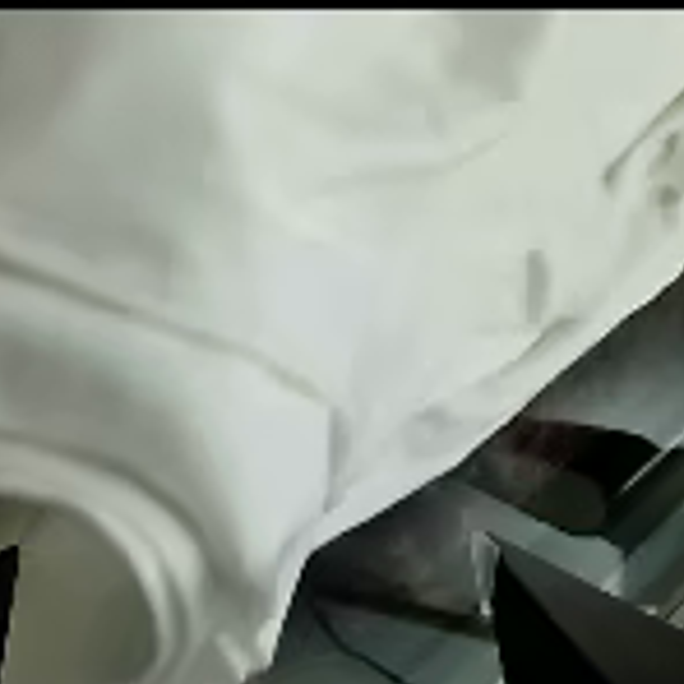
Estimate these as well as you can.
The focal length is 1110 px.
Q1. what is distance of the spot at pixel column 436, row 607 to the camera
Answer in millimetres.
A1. 503 mm, roughly.

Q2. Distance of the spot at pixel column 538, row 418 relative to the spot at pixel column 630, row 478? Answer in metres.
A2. It's about 0.123 m.

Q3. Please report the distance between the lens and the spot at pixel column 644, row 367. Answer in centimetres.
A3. I'd say 59.0 cm.

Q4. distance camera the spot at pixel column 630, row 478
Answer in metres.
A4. Looks like 0.615 m.

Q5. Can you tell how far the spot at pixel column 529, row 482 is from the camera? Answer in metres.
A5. Roughly 0.533 m from the viewpoint.

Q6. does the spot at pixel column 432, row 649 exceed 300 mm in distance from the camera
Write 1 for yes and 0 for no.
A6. 1

